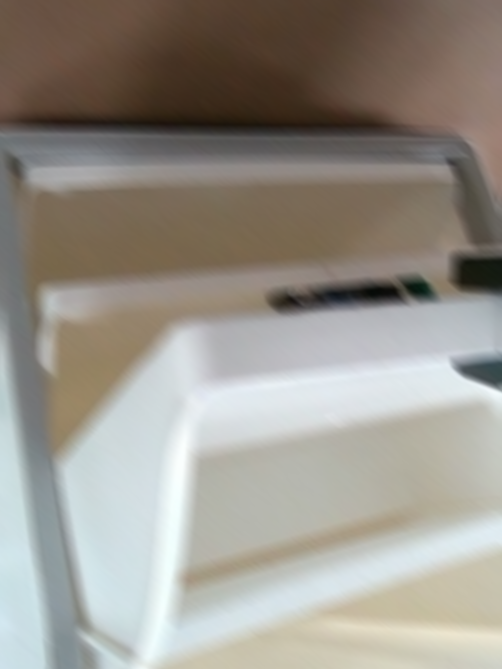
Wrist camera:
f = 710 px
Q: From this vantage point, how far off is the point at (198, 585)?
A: That's 30.6cm.
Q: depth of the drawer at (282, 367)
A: The camera is 12.7cm from the drawer at (282, 367).
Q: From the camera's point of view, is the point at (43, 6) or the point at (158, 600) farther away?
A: Farther: the point at (43, 6)
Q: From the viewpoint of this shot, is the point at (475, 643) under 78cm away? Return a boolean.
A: true
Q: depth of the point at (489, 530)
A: About 34.2cm.
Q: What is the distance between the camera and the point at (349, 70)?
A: I'd estimate 33.1cm.
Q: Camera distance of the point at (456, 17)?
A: Estimated at 30.6cm.
